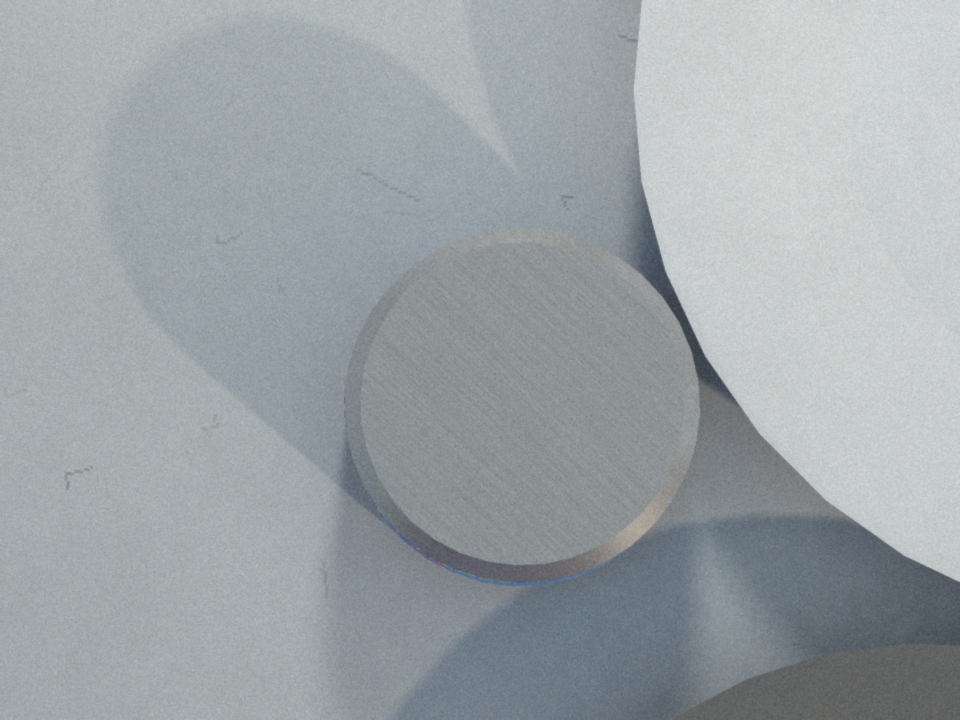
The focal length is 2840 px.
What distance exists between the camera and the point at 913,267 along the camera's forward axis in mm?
709

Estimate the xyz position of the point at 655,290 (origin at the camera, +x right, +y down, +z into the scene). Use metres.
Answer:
(0.042, -0.017, 0.680)

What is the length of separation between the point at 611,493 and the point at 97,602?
0.436 ft

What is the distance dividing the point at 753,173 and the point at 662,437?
0.246 ft

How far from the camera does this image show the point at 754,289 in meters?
0.694

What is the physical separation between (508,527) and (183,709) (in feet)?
0.319

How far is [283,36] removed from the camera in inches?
28.29

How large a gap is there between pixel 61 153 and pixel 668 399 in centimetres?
16.7

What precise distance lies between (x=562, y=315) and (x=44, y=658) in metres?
0.155

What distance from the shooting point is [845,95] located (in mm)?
713

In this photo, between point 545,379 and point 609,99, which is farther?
point 609,99

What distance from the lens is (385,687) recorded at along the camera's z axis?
70.1cm

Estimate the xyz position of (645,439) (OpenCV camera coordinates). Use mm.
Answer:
(39, 19, 672)

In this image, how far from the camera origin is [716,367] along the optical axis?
685mm

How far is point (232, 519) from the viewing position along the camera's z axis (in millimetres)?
705

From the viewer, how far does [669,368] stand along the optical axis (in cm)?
67.4

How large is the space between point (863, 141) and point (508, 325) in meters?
0.107

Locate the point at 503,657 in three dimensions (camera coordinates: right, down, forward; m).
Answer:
(0.006, 0.074, 0.702)

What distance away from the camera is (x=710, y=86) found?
0.700 m
